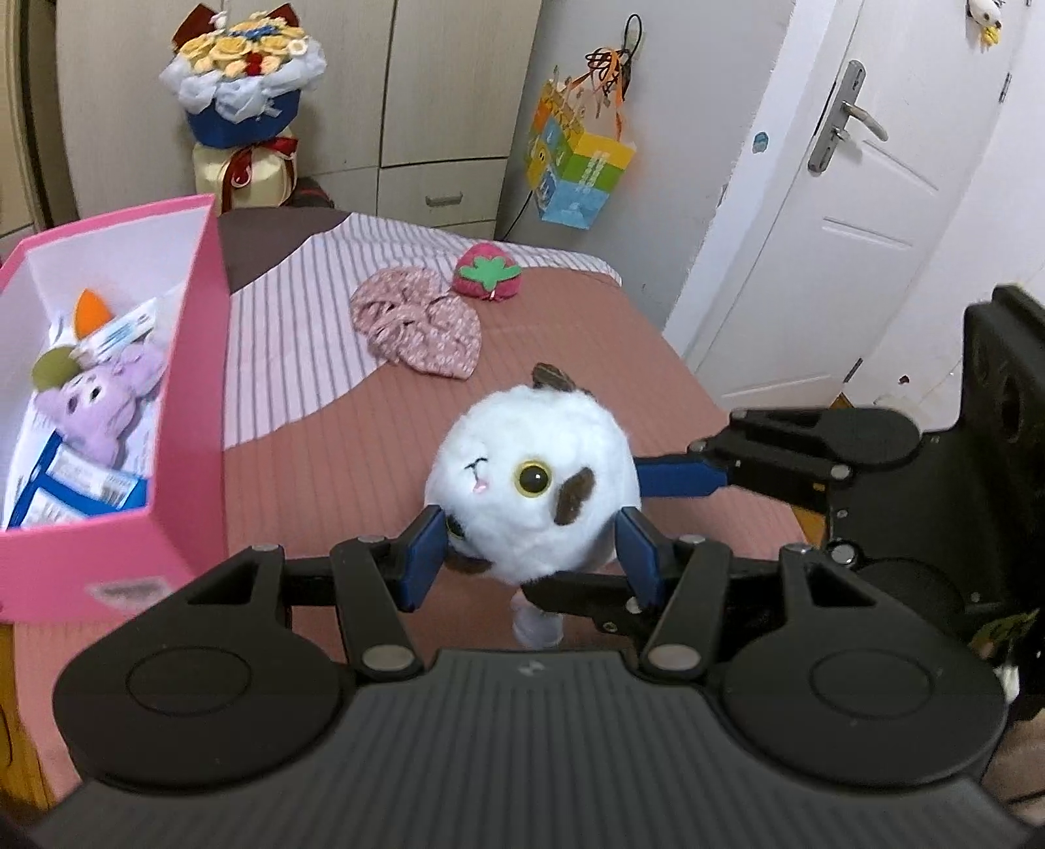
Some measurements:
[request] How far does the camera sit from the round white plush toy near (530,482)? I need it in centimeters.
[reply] 14.5 centimeters
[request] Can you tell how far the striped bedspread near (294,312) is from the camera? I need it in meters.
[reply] 0.377 meters
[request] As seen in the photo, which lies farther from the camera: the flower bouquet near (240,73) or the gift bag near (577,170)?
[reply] the gift bag
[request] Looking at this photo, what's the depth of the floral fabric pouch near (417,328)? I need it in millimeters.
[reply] 366 millimeters
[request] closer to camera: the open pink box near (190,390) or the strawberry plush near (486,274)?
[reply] the open pink box
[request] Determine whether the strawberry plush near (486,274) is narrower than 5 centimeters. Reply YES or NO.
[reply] NO
